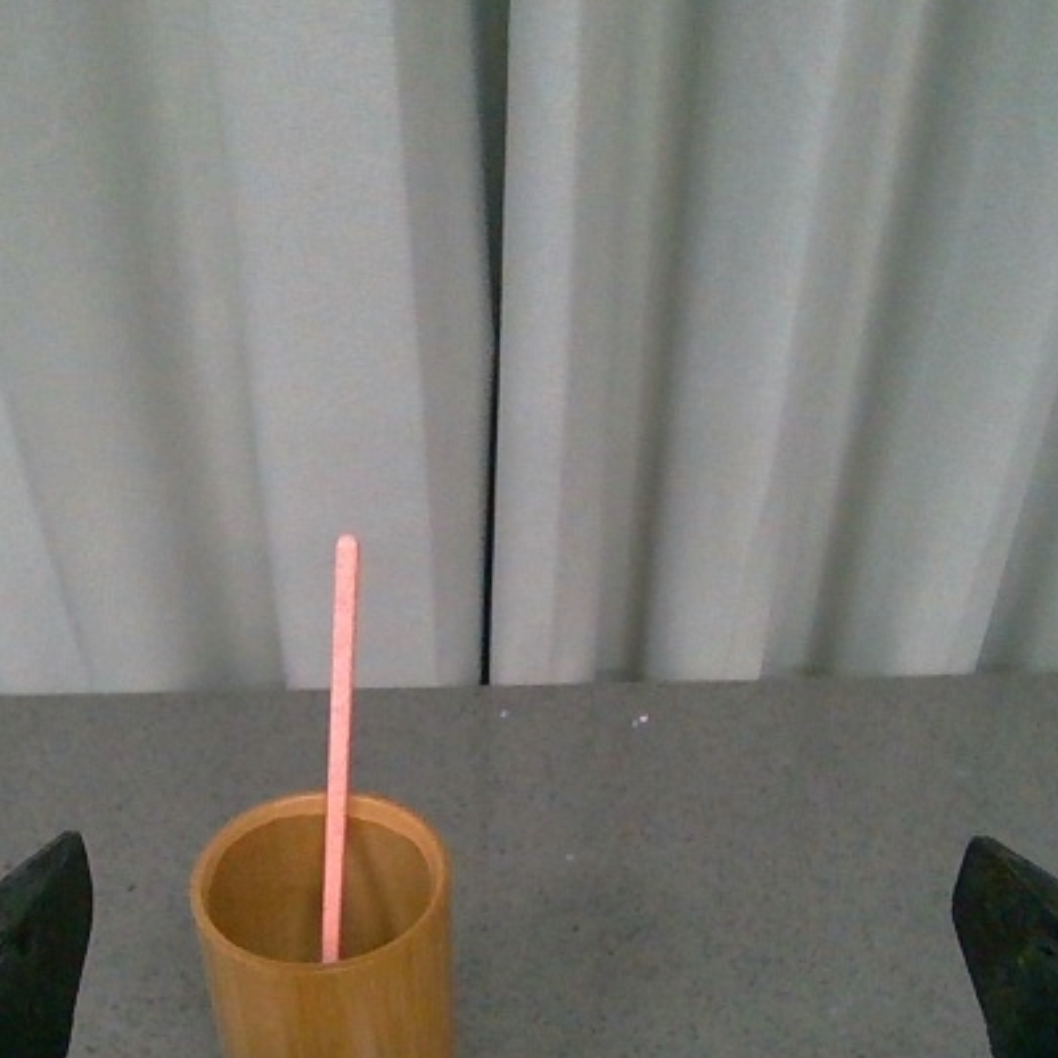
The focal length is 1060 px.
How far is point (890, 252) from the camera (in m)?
0.584
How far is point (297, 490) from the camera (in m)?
0.598
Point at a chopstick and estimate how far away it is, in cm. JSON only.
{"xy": [339, 720], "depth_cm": 35.8}
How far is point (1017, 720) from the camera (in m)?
0.620
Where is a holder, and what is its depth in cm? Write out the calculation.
Location: (329, 1038)
Edge pixels: (214, 1011), (450, 1006)
Size in the image = sqrt((450 - 214)^2 + (1011 - 1006)^2) = 236 px
Physical size ≈ 7.4 cm
Depth = focal length * physical size / size in the image = 1060 * 7.4 / 236 = 33.2 cm
